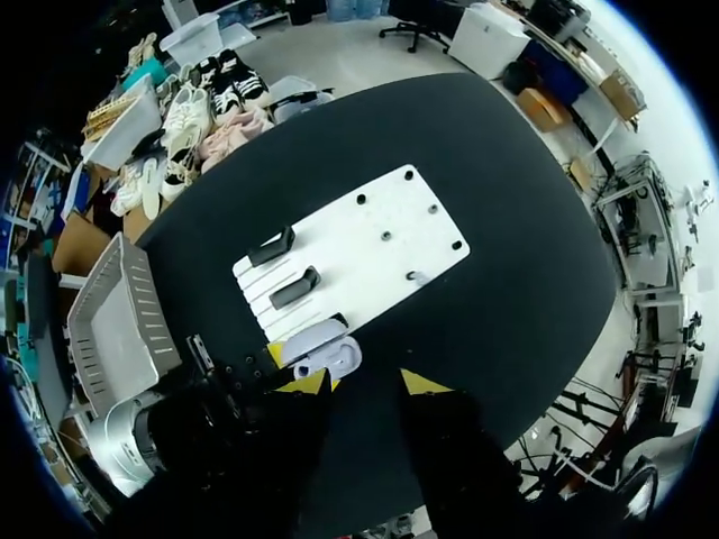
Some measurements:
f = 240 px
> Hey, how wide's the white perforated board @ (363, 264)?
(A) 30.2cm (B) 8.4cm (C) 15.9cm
(C)
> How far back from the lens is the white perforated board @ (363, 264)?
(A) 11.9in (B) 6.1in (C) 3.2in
(A)
